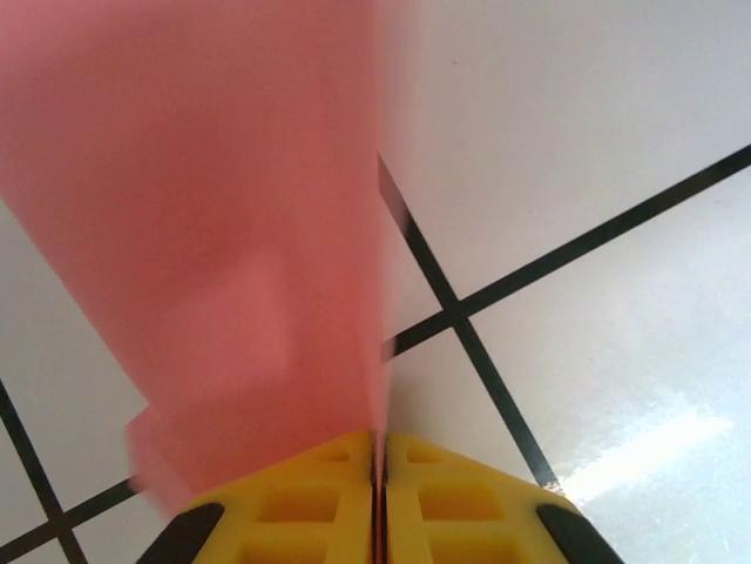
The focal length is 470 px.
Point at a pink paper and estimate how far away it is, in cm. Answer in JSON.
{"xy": [189, 140], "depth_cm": 10.2}
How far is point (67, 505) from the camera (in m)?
0.103
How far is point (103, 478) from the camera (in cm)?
10.3
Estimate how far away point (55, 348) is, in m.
0.105
